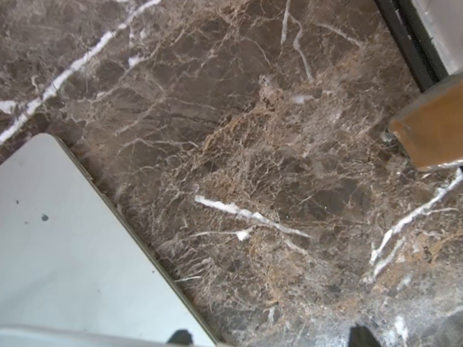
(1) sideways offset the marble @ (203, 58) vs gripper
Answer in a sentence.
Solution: To be in line with the marble @ (203, 58), the fingertips should slide 5.0 cm to the left.
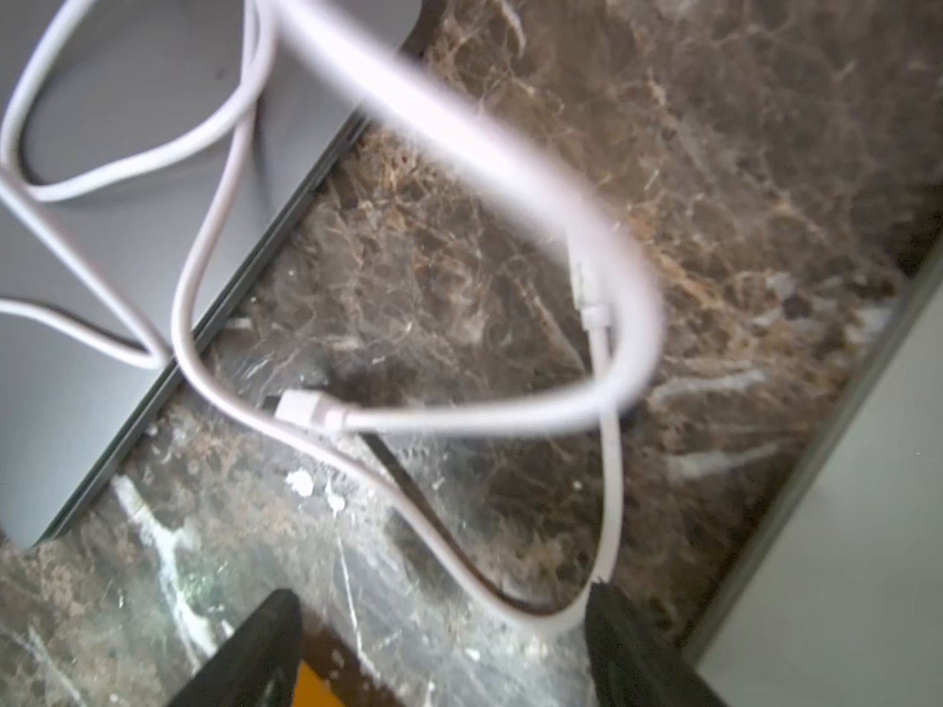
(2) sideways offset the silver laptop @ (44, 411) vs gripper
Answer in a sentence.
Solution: To be in line with the silver laptop @ (44, 411), the fingertips should slide 13.6 cm to the left.
